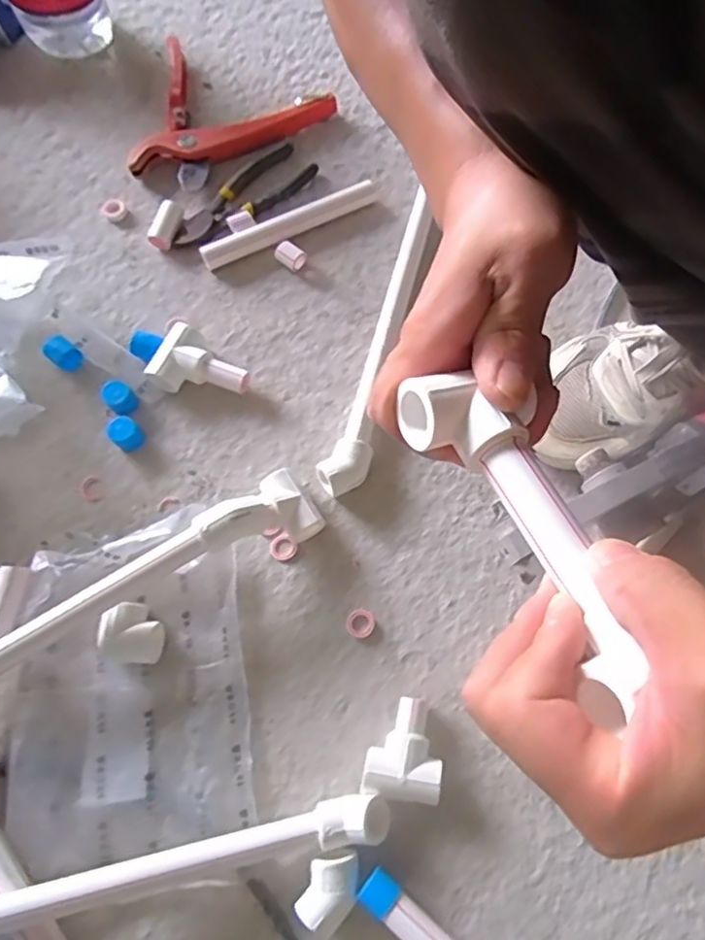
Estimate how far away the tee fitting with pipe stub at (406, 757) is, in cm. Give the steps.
Edge pixels: (404, 696), (404, 802)
Physical span parallel to the image plane ≈ 7.4 cm
Span in pixels = 802 − 696 = 106 px
Focal length ≈ 630 px
Distance from the camera = focal length × physical span / span in pixels = 630 × 7.4 / 106 = 44.0 cm
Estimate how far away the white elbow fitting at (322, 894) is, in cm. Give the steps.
Edge pixels: (350, 849), (313, 939)
Physical span parallel to the image plane ≈ 6.3 cm
Span in pixels = √((350 − 313)² + (939 − 849)²) = 97 px
Distance from the camera = focal length × physical span / span in pixels = 630 × 6.3 / 97 = 40.9 cm
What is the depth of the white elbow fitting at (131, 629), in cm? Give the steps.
Edge pixels: (97, 633), (166, 633)
Physical span parallel to the image plane ≈ 5.0 cm
Span in pixels = 166 − 97 = 69 px
Distance from the camera = focal length × physical span / span in pixels = 630 × 5.0 / 69 = 45.7 cm
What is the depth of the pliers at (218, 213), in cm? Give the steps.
Edge pixels: (177, 247), (314, 163)
Physical span parallel to the image plane ≈ 15.5 cm
Span in pixels = √((314 − 177)² + (247 − 163)²) = 161 px
Distance from the camera = focal length × physical span / span in pixels = 630 × 15.5 / 161 = 60.7 cm
